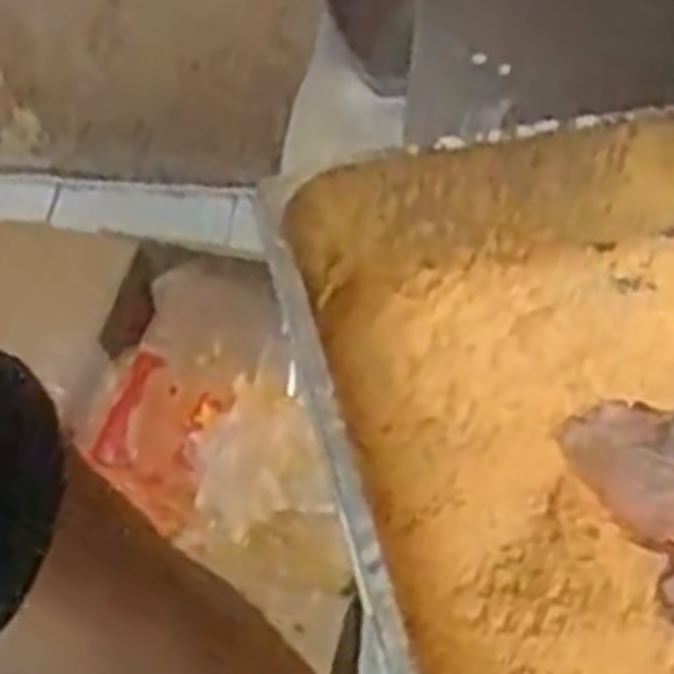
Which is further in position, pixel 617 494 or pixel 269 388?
pixel 269 388

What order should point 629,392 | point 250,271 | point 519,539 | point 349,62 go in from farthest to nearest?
1. point 349,62
2. point 250,271
3. point 629,392
4. point 519,539

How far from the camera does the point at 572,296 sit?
83.7cm

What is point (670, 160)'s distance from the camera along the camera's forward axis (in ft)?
2.77

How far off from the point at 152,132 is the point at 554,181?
91.0 centimetres

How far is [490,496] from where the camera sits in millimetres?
699

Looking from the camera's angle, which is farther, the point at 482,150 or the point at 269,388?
the point at 269,388

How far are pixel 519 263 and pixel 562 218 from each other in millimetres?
40

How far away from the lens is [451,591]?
0.66m

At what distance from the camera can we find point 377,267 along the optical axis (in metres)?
0.82

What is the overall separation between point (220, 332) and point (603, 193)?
864mm

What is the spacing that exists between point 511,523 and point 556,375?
0.12 meters

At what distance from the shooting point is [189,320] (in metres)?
1.63

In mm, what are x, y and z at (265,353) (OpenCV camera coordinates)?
(-89, 21, 1599)

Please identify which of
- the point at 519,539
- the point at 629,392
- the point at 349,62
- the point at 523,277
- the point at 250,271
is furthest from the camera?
the point at 349,62

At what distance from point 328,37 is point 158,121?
46.1 cm

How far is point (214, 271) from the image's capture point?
5.179 ft

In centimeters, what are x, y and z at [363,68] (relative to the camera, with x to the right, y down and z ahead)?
(4.1, -40.6, 196.0)

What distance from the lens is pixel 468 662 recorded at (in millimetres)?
641

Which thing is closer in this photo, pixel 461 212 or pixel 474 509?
pixel 474 509

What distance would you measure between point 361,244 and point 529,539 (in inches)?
9.05

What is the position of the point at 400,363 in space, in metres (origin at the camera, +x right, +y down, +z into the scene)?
(0.040, 0.017, 0.804)

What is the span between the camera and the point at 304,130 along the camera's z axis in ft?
6.91
